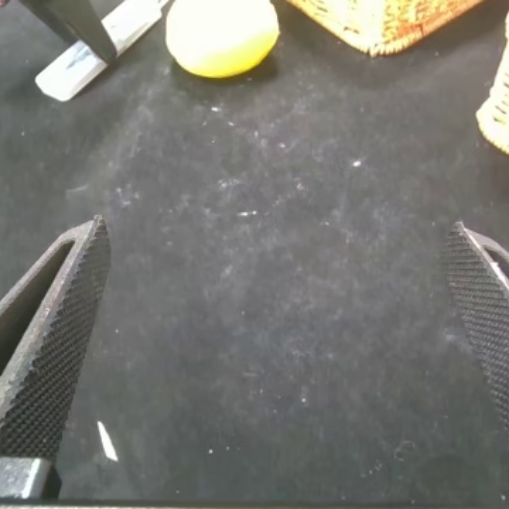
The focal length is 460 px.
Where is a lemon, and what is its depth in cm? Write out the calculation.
Pixel: (221, 30)
Edge pixels: (167, 38), (276, 38)
Size in the image = 276 − 167 = 109 px
Real size ≈ 7.9 cm
Distance from the camera = focal length × real size ÷ size in the image = 460 × 7.9 ÷ 109 = 33.3 cm
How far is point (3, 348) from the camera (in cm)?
9.3
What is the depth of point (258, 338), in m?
0.242
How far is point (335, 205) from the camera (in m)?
0.274
